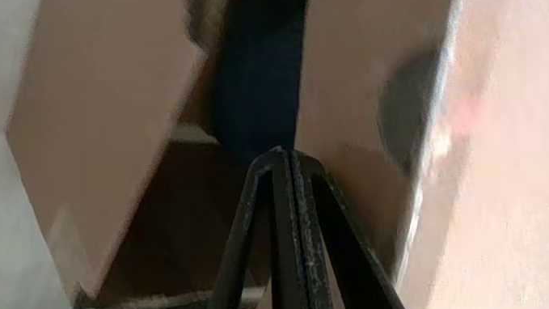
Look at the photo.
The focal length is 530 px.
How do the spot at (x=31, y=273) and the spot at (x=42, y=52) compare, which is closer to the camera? spot at (x=42, y=52)
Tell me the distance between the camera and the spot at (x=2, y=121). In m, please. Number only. 0.286
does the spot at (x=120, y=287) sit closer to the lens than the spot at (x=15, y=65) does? yep
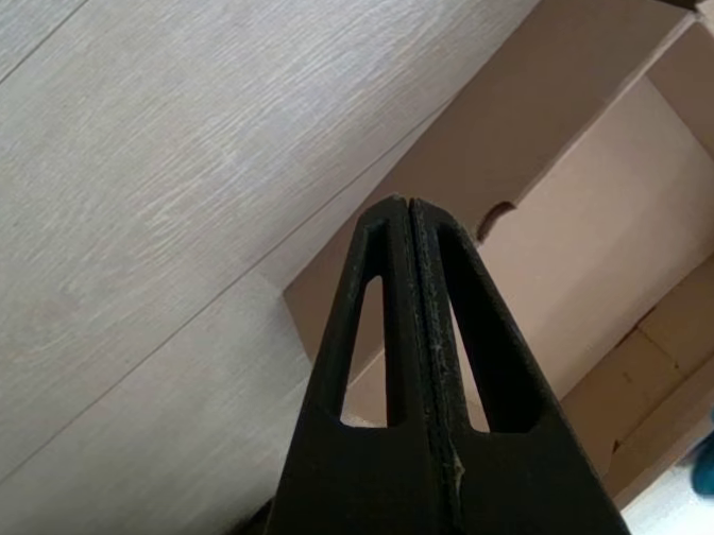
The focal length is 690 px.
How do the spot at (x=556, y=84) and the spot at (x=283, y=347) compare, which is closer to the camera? spot at (x=556, y=84)
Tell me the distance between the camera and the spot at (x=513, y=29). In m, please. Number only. 0.467
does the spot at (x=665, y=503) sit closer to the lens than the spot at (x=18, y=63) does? nope
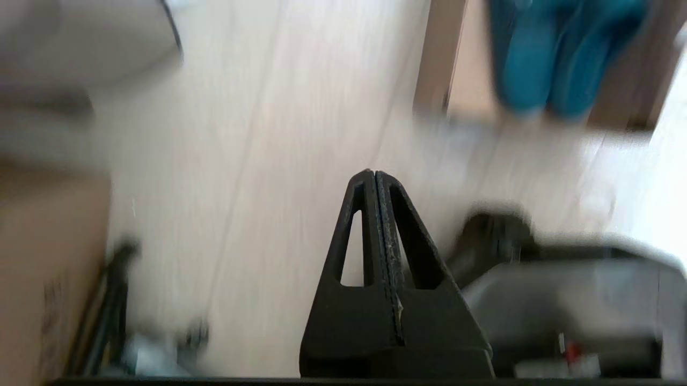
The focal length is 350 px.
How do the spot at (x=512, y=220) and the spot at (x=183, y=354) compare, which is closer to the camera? spot at (x=512, y=220)
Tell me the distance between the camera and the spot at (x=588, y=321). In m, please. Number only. 0.417
